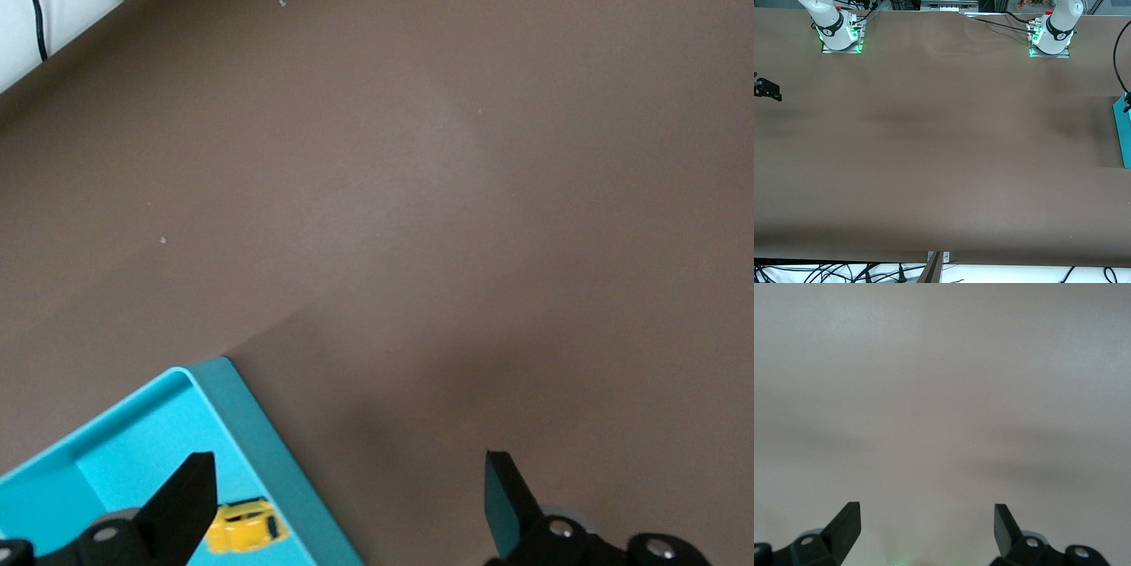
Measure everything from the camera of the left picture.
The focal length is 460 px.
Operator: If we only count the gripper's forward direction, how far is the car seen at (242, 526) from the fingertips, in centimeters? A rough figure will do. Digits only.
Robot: 30
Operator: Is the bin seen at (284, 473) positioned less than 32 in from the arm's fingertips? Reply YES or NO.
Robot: YES.
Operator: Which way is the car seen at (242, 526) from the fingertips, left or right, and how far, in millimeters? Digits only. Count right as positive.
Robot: -139
